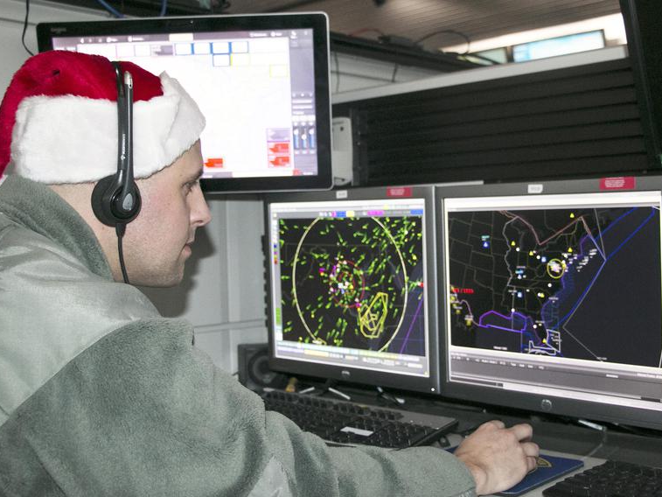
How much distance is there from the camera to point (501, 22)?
16.6 ft

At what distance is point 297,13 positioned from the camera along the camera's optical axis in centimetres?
157

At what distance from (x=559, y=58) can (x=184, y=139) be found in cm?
81

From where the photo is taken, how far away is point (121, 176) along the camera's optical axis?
95 cm

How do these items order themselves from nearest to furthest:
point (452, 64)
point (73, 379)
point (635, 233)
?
point (73, 379), point (635, 233), point (452, 64)

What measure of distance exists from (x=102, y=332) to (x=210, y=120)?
94 centimetres

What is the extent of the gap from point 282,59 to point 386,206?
0.39m

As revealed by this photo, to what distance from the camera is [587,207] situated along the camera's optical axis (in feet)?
4.07

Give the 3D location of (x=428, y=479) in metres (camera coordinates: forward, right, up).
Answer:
(0.96, 0.12, -0.29)

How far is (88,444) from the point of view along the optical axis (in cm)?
73

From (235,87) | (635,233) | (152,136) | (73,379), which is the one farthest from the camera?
(235,87)

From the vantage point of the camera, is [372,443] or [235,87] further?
[235,87]

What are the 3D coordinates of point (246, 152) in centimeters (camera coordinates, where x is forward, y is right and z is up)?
(162, -18, 21)

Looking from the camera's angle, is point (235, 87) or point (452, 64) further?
point (452, 64)

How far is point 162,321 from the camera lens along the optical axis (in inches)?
30.8

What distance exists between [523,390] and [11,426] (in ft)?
2.86

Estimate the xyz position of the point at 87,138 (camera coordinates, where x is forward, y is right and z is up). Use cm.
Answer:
(95, -31, 14)

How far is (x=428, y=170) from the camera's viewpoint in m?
1.70

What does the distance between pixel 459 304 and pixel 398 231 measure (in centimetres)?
19

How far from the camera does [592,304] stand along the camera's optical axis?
124 cm

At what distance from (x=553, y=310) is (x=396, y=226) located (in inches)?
13.8

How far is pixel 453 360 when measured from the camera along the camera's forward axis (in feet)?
4.63

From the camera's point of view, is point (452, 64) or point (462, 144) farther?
point (452, 64)
